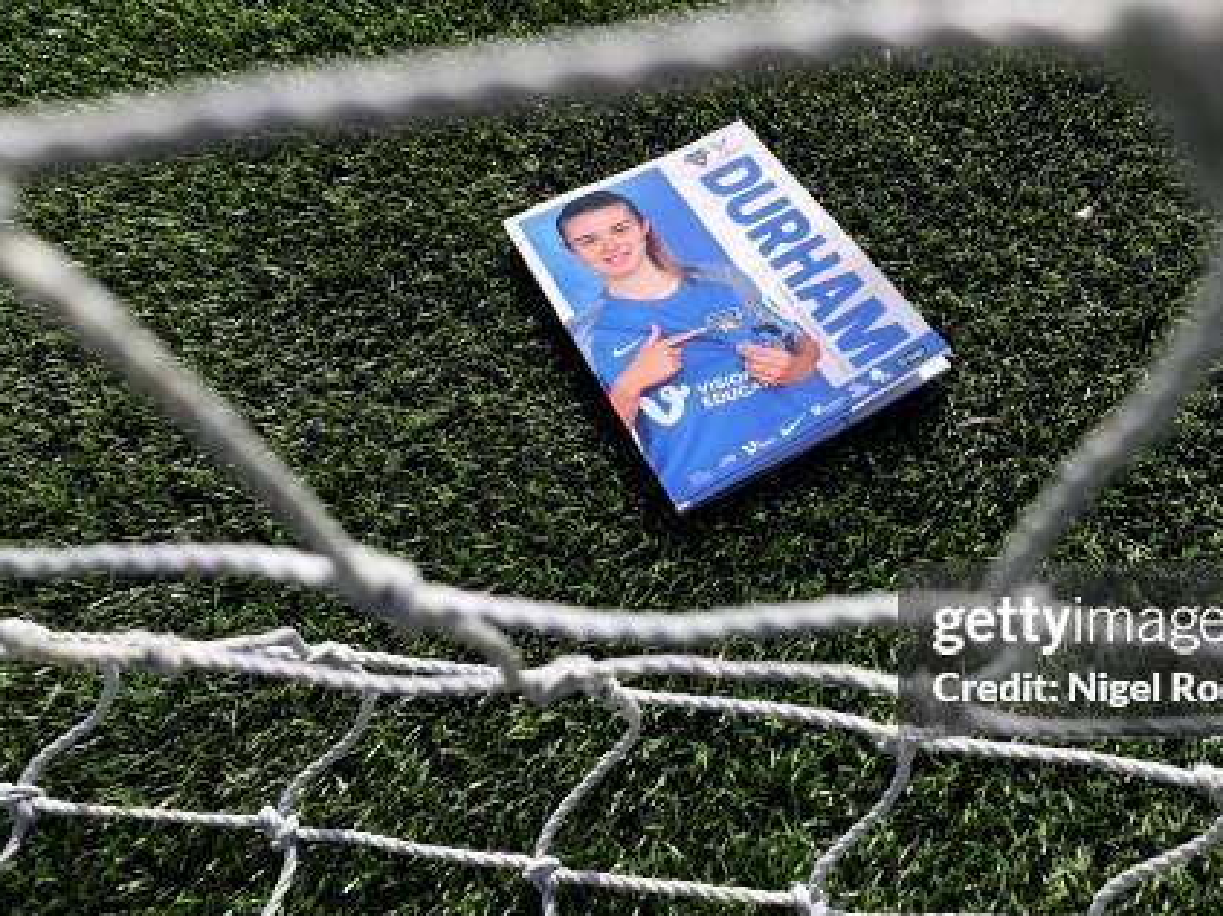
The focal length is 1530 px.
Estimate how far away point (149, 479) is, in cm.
74.6
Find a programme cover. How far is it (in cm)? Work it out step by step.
Location: (725, 308)
Edges: (528, 210), (882, 401)
Apparent size = sqrt((882 - 528)^2 + (401 - 210)^2) = 402 px
Physical size ≈ 20.0 cm
Depth = focal length * physical size / apparent size = 1530 * 20.0 / 402 = 76.1 cm
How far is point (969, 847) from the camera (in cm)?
65.6
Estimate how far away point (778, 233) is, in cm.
79.3
